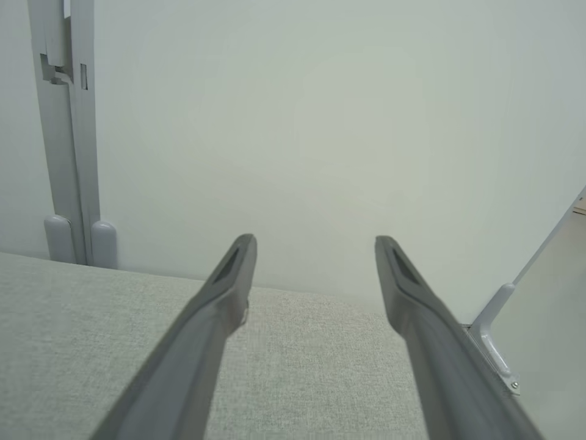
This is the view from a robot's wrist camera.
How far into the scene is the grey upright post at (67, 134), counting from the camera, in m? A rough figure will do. Estimated at 0.47 metres.
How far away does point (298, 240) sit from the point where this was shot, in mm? Somewhere near 601 millimetres.
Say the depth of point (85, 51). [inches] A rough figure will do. It's roughly 17 inches from the lens.
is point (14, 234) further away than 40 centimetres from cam yes
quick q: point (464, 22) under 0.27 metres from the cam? no
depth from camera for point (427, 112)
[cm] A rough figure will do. I'd estimate 50 centimetres.
